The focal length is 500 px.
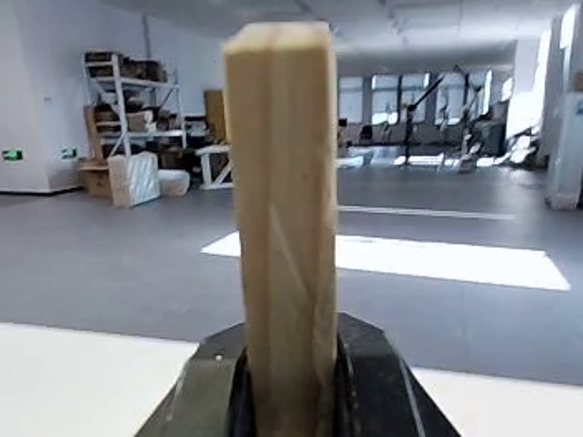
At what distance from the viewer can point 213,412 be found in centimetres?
6.5

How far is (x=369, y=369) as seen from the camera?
0.236ft

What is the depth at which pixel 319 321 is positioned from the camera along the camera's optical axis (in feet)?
0.231

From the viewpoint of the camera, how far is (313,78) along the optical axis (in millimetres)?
67

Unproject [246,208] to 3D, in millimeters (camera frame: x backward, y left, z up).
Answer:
(-68, 6, 1)

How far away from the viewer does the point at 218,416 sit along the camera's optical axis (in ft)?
0.211

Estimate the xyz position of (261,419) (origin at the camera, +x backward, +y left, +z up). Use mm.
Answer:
(-74, 5, -31)

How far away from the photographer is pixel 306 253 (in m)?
0.069

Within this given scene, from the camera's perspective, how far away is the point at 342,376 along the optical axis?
0.235ft

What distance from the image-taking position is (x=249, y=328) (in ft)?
0.232

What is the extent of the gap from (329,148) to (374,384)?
3.3 cm

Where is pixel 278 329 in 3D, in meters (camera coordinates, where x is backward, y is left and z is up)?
(-0.070, 0.002, -0.016)

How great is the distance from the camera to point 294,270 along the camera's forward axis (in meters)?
0.069
